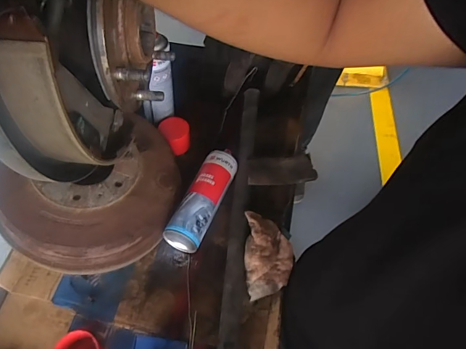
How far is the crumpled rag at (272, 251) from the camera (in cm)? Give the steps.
Opposite edges: (255, 213), (251, 302)
Actual size: about 14.6 cm
Size in pixels = sqrt((255 - 251)^2 + (302 - 213)^2) = 89 px
Focal length: about 360 px
Depth = focal length * actual size / size in pixels = 360 * 14.6 / 89 = 59.1 cm
